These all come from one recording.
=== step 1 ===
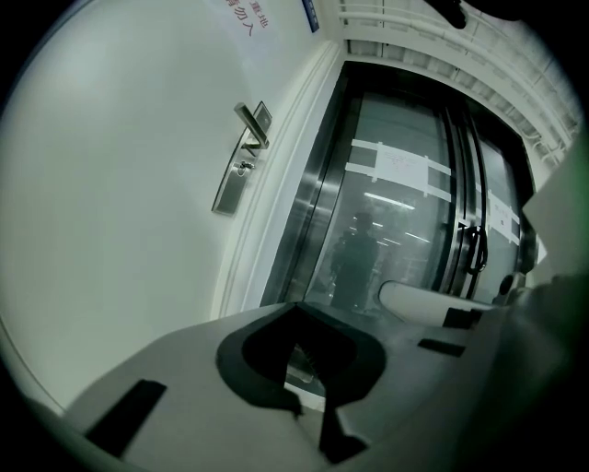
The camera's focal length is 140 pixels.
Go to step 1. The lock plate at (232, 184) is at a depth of 32.2cm.
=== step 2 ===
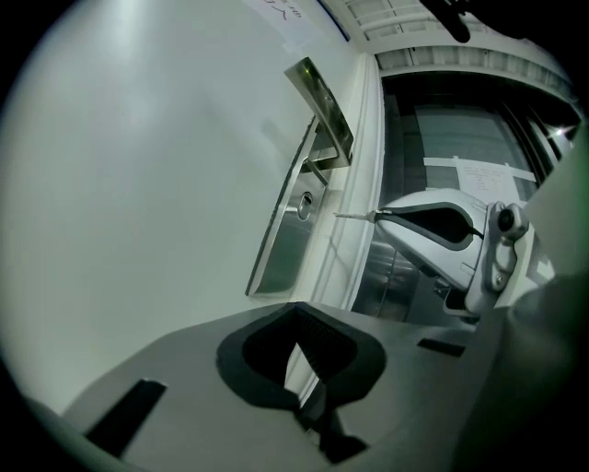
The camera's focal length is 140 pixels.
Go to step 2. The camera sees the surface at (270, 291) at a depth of 16.0cm.
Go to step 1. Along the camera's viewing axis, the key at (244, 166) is 33.4cm out.
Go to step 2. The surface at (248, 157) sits 12.6cm from the camera.
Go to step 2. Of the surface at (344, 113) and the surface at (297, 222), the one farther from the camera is the surface at (344, 113).
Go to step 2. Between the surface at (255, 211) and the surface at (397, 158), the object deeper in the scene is the surface at (397, 158).
